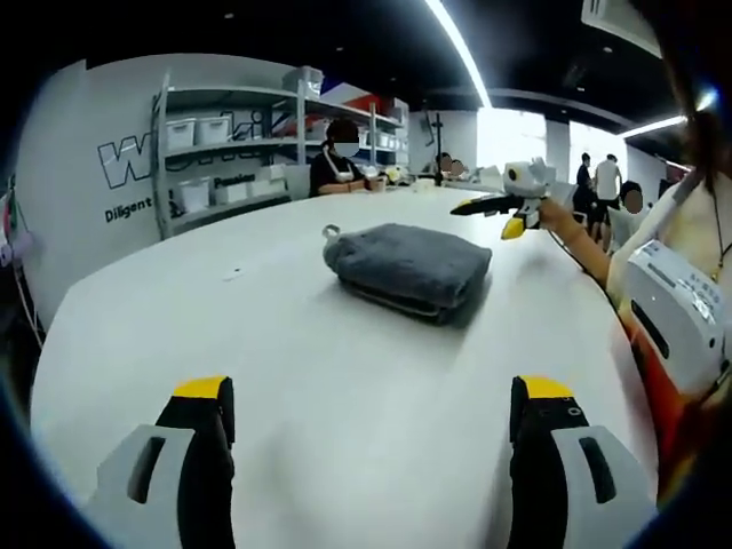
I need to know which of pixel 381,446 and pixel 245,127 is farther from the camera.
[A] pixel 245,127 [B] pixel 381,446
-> [A] pixel 245,127
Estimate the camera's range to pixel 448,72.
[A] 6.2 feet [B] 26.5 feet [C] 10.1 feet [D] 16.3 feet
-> [C] 10.1 feet
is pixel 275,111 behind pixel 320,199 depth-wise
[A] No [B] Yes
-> [B] Yes
